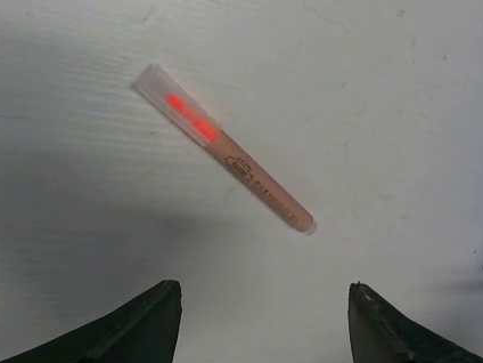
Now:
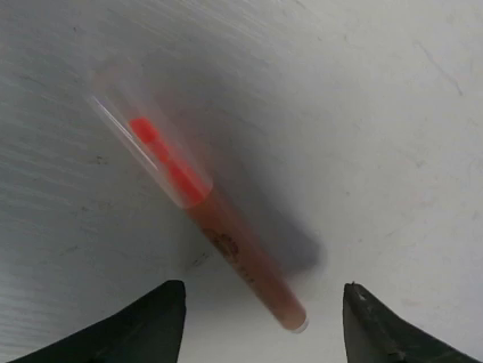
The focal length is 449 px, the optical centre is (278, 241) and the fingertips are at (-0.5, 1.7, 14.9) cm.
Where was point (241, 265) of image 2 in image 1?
[255, 180]
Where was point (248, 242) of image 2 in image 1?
[256, 163]
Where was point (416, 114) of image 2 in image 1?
[326, 52]
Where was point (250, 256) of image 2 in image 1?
[260, 172]
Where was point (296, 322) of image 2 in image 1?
[307, 223]
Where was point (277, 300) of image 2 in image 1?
[289, 206]
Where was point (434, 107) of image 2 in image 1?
[336, 45]
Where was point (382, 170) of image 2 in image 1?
[321, 96]
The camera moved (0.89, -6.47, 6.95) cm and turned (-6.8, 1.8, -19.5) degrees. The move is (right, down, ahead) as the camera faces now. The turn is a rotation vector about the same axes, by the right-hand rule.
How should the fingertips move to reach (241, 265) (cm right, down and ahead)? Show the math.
In image 1: (255, 180)
Lens distortion: small
Corrected for the turn = (255, 180) rotated by (6.8, -1.8, 19.5) degrees = (272, 119)
Disparity in y = 119 - 265 = -146 px
Pixels from centre = 119 - 241 = -122 px
Depth = (focal length · move down - pixels from centre · move ahead) / disparity = (449 · (-6.47) - (-122) · 6.95) / (-146) = (-2905.03 - (-847.9)) / (-146) = -2057.13 / (-146) = 14.1 cm
Right of the camera = (x - centre x) · depth / focal length = (241 - 278) · 14.1 / 449 = -1.2 cm
Down from the camera = (y - centre y) · depth / focal length = (265 - 241) · 14.1 / 449 = 0.8 cm
From the fingertips = (right, down, depth) - fingertips = (-1.2, 0.8, 14.1) - (-0.5, 1.7, 14.9) = (-0.7, -0.9, -0.8) cm
If I closed now, would that point be between the fingertips? maybe
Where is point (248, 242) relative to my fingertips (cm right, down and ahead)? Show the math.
In image 1: (256, 163)
Lens distortion: small
Corrected for the turn = (256, 163) rotated by (6.8, -1.8, 19.5) degrees = (279, 102)
Disparity in y = 102 - 242 = -140 px
Pixels from centre = 102 - 241 = -139 px
Depth = (focal length · move down - pixels from centre · move ahead) / disparity = (449 · (-6.47) - (-139) · 6.95) / (-140) = (-2905.03 - (-966.05)) / (-140) = -1938.98 / (-140) = 13.8 cm
Right of the camera = (x - centre x) · depth / focal length = (248 - 278) · 13.8 / 449 = -0.9 cm
Down from the camera = (y - centre y) · depth / focal length = (242 - 241) · 13.8 / 449 = 0.0 cm
From the fingertips = (right, down, depth) - fingertips = (-0.9, 0.0, 13.8) - (-0.5, 1.7, 14.9) = (-0.4, -1.7, -1.1) cm
If I closed now, would that point be between the fingertips? no
